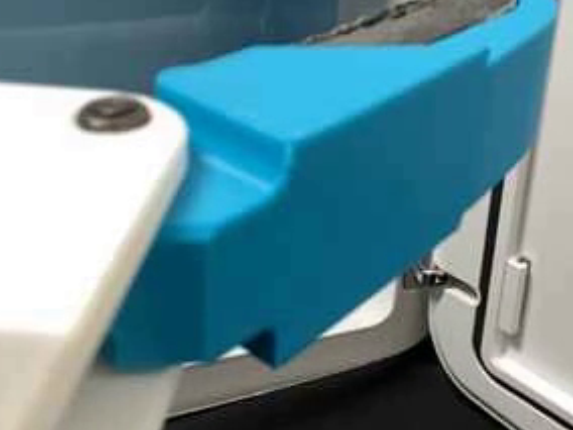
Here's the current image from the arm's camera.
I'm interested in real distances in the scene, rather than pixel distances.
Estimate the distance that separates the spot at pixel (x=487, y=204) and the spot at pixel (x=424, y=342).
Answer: Approx. 10.0cm
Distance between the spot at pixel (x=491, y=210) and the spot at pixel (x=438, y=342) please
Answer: Approx. 7.3cm
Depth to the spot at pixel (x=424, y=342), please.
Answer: Approx. 41.0cm
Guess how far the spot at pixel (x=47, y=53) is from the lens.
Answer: Approx. 50.3cm
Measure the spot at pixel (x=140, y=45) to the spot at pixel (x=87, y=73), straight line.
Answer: Approx. 3.3cm
